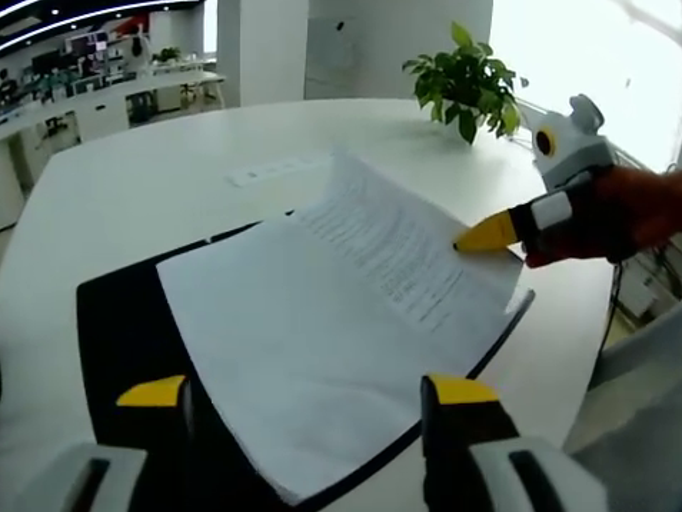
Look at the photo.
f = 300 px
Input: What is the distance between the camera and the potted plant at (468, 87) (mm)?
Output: About 728 millimeters.
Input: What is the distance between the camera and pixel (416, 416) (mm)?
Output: About 211 millimeters.
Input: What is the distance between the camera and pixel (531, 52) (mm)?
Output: About 1595 millimeters.
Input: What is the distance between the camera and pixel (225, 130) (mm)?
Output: About 714 millimeters.
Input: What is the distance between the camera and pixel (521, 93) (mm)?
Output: About 1843 millimeters.
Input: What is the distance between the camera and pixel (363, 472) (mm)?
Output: About 177 millimeters.
